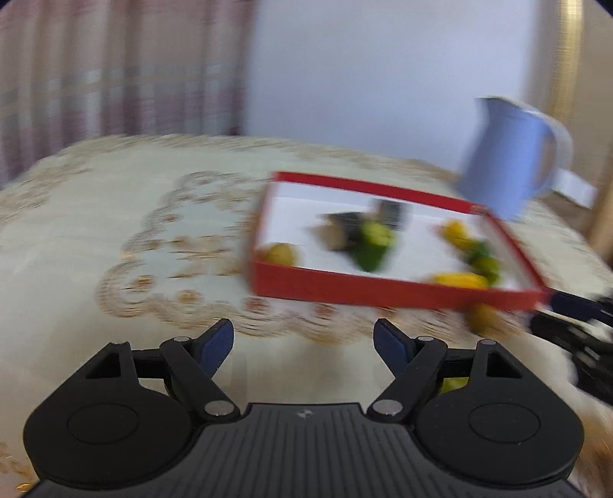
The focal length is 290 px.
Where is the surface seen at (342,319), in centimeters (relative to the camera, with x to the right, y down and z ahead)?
(2.9, 5.0, 21.6)

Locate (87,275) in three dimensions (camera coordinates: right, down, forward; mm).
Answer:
(-194, 18, 202)

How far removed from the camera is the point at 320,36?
3.147ft

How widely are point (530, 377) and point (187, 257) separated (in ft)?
0.843

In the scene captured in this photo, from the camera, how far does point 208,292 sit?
8.51 inches

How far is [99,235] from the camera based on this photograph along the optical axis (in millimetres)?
249

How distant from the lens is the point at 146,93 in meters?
0.721

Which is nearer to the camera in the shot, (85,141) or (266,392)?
(266,392)

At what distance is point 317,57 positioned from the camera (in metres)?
1.017

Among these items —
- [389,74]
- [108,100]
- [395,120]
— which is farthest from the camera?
[395,120]

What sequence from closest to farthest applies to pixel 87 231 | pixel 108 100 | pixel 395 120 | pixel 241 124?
pixel 87 231 → pixel 108 100 → pixel 395 120 → pixel 241 124

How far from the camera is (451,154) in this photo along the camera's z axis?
1085 millimetres

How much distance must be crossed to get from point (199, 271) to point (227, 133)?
121.9 centimetres

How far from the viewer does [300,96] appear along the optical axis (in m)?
1.132

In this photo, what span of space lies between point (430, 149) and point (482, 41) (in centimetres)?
55.7

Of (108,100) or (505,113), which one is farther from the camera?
(108,100)

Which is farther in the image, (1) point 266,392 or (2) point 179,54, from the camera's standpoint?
(2) point 179,54

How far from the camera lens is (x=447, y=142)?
1.062 m

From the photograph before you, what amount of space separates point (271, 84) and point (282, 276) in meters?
1.222

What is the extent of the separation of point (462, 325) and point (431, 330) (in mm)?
37

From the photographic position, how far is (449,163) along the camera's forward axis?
111.4 cm

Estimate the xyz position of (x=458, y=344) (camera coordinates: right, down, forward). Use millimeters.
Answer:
(129, 75, 206)

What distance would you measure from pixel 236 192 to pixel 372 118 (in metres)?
0.972
